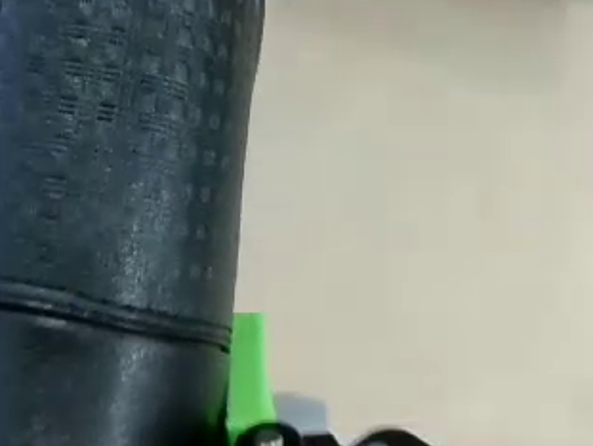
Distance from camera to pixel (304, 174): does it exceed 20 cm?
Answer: Yes.
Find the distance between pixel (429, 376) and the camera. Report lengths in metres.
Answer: Around 0.468 m.
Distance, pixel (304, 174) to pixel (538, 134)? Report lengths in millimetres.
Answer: Around 178 mm.
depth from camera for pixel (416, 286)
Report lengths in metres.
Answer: Around 0.455 m.
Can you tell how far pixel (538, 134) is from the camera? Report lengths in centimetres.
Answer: Around 47.1 cm.
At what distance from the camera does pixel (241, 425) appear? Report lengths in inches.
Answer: Around 4.6 in.
